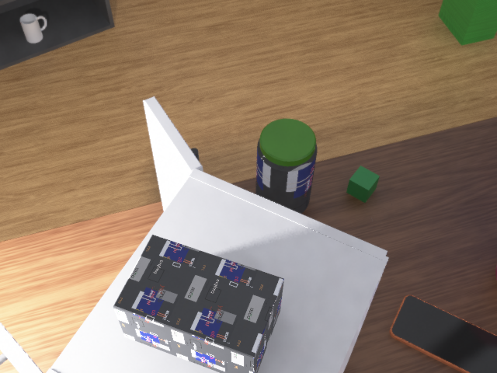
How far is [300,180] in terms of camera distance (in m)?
0.863

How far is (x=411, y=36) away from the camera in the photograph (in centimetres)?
260.5

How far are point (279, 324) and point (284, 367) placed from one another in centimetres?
3.9

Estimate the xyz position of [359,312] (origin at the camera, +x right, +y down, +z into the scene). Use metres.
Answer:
(0.100, 0.114, 0.552)

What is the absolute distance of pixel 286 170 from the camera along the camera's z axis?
839mm

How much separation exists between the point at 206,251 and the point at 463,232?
503mm

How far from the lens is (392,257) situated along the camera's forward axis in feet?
2.971

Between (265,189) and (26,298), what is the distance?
37.1cm

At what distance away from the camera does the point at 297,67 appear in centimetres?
248.5

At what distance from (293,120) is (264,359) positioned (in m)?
0.420

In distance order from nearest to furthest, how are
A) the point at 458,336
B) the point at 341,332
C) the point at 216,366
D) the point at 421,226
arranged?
the point at 216,366, the point at 341,332, the point at 458,336, the point at 421,226

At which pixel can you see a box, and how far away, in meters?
[199, 307], 0.485 meters

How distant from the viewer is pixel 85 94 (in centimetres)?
238.9

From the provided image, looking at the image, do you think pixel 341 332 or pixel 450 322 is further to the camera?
pixel 450 322

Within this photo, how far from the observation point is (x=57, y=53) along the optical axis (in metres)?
2.525

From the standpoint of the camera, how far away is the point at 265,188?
0.892m

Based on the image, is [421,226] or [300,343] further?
[421,226]

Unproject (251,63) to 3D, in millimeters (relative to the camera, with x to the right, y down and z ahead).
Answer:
(14, -501, 2499)
